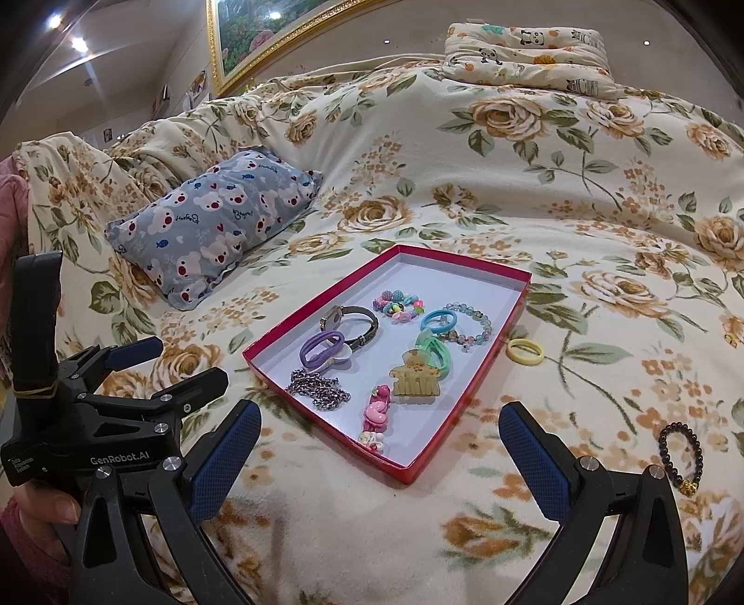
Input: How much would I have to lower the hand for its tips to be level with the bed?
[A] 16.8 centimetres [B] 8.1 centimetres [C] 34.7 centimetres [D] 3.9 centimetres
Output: B
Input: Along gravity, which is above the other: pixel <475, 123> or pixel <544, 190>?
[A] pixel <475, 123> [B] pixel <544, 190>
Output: A
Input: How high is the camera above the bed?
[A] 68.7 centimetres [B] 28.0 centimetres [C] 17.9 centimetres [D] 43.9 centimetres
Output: C
